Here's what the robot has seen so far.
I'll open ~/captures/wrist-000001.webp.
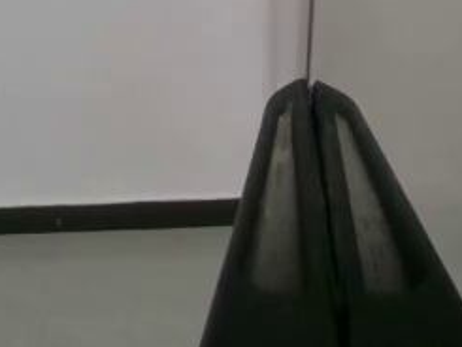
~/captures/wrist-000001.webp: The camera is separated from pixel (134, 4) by 30.9 inches.
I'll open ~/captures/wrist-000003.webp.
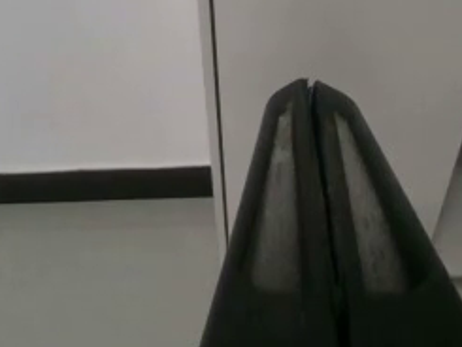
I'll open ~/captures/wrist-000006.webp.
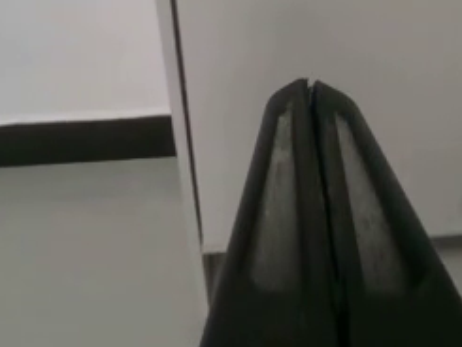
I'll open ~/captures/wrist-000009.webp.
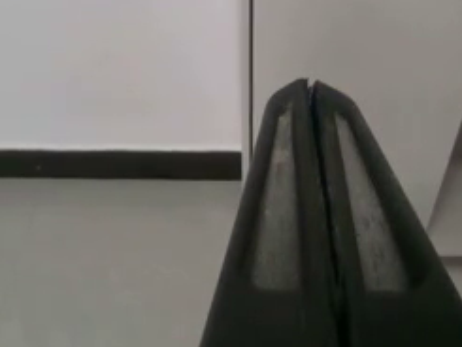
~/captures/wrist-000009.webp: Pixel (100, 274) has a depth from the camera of 40.3 inches.
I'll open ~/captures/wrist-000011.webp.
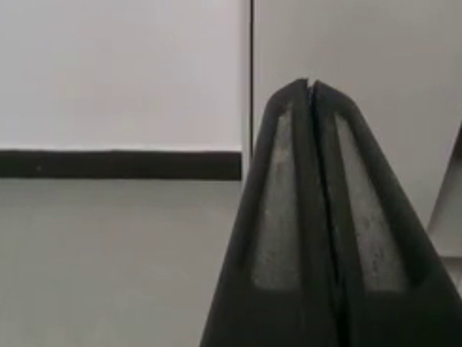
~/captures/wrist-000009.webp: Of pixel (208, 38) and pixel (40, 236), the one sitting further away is pixel (40, 236).
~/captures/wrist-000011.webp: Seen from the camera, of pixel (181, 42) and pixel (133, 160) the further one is pixel (133, 160).
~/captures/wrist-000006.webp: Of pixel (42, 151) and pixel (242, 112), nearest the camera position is pixel (242, 112).
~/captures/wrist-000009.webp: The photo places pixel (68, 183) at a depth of 45.0 inches.
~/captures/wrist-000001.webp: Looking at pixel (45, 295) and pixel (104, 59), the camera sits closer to pixel (104, 59).
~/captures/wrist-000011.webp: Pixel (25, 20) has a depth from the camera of 35.9 inches.
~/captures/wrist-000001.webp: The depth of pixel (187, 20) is 31.4 inches.
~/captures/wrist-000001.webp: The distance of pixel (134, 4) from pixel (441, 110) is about 16.5 inches.
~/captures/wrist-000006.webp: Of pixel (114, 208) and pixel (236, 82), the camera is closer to pixel (236, 82).
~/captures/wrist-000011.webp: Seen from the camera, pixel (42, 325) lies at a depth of 38.3 inches.
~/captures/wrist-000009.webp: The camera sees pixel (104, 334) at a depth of 37.8 inches.
